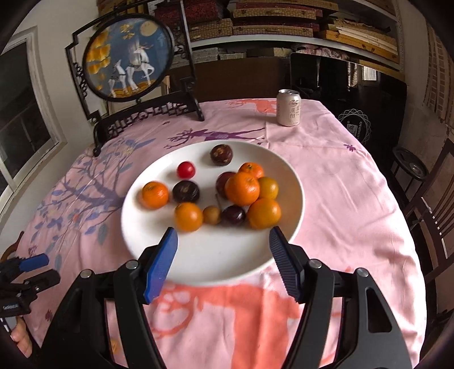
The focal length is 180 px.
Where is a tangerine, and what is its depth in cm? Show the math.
Pixel: (241, 186)
Endpoints: (232, 175), (252, 203)
Span in the image = sqrt((252 - 232)^2 + (203 - 175)^2) = 34 px
Real span: about 3.9 cm
Distance from the camera = focal length * real span / span in the image = 180 * 3.9 / 34 = 20.6 cm
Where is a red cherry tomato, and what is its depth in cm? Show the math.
Pixel: (186, 169)
Endpoints: (176, 170), (195, 170)
Span in the image = 195 - 176 = 19 px
Real span: about 3.1 cm
Distance from the camera = focal length * real span / span in the image = 180 * 3.1 / 19 = 29.4 cm
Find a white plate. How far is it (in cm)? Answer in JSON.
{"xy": [213, 255], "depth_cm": 19.2}
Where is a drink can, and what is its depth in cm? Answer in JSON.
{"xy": [289, 99], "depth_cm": 36.7}
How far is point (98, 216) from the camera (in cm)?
26.1
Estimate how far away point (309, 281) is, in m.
0.07
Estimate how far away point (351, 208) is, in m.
0.21
